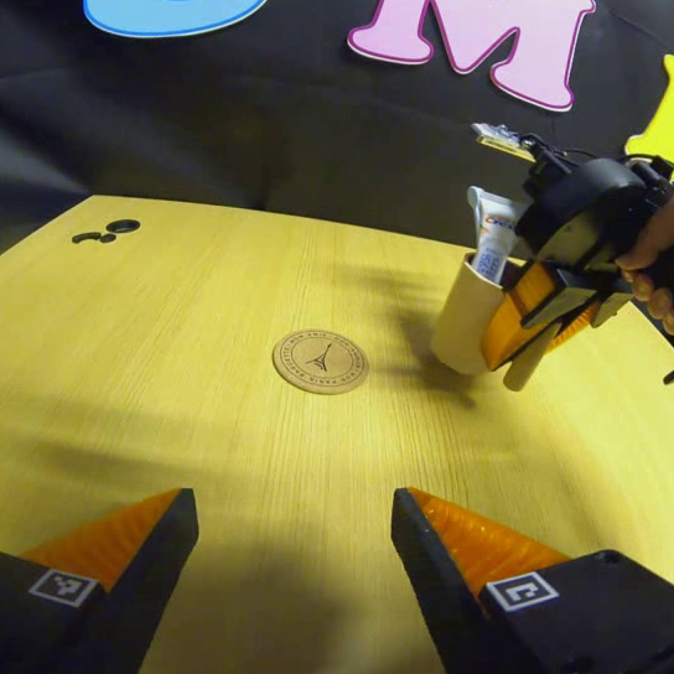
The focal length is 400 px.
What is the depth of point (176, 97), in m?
0.480
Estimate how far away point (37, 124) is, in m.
0.466
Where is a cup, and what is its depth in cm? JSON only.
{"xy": [466, 317], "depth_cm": 31.6}
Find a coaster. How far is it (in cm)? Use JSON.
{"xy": [320, 361], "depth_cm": 37.5}
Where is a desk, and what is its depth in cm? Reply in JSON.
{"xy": [104, 400], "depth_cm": 29.1}
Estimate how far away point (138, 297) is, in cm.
41.4
